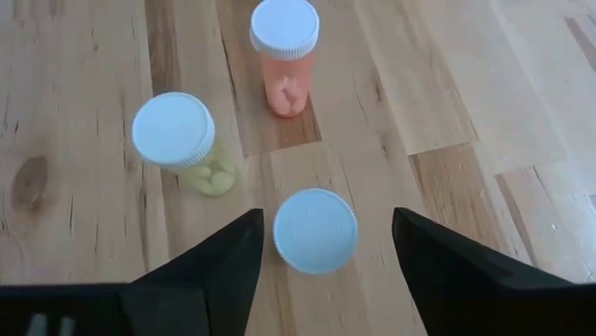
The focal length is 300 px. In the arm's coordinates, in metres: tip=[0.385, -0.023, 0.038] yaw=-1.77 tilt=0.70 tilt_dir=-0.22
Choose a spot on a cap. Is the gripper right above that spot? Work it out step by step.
Cap: pixel (315, 231)
Spot straight below the gripper: (335, 218)
Offset right in the image ≈ -0.008 m
Offset up in the image ≈ -0.007 m
Image right, in the arm's axes = (cos(yaw), sin(yaw)) = (cos(-1.77), sin(-1.77)) = (-0.198, -0.980)
Image up, in the arm's axes = (-sin(yaw), cos(yaw)) = (0.980, -0.198)
Move = offset right × image right + offset up × image up = -0.008 × (-0.198, -0.980) + (-0.007) × (0.980, -0.198) = (-0.005, 0.009) m
Target = tip + move = (0.385, -0.023) + (-0.005, 0.009) = (0.380, -0.014) m
Length of the move = √((-0.005)² + 0.009²) = 0.010 m
Lined up (within 0.02 m)? 0.010 < 0.02, so yes
